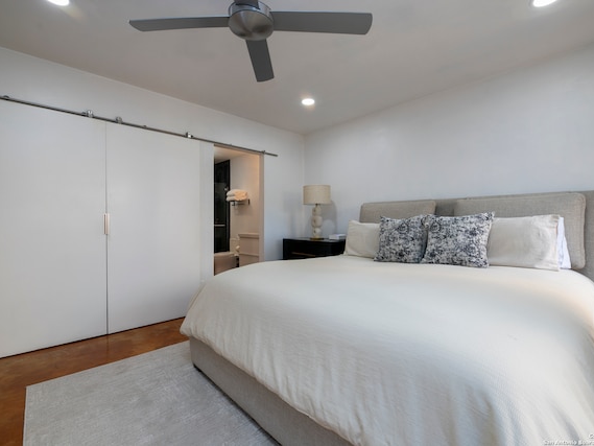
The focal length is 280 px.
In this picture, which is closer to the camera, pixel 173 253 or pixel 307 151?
pixel 173 253

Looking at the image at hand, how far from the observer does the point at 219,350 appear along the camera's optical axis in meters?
1.57

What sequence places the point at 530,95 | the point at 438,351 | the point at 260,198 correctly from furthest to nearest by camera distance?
the point at 260,198 → the point at 530,95 → the point at 438,351

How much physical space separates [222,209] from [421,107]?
437 cm

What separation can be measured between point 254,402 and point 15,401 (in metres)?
1.52

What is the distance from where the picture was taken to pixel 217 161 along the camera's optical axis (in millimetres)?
6107

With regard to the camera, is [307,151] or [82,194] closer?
[82,194]

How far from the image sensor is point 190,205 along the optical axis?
10.9 ft

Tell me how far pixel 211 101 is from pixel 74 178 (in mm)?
1609

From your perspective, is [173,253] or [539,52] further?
[173,253]

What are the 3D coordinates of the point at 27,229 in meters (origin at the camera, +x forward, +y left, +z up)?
(2.36, 2.26, -0.05)

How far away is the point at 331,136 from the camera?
4.15 meters

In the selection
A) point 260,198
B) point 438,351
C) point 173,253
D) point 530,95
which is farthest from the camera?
point 260,198

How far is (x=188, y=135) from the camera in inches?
129

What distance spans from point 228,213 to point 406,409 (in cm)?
557

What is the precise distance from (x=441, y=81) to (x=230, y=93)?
218cm

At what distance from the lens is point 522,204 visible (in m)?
2.32

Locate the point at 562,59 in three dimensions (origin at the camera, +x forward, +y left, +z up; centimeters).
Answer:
(230, -219, 136)

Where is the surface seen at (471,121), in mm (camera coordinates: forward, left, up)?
(2776, -1738, 1010)

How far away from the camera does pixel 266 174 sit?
4.09 meters

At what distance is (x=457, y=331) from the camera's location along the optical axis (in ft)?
2.86

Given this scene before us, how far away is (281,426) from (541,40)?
3.15 meters

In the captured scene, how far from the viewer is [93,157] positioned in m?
2.66
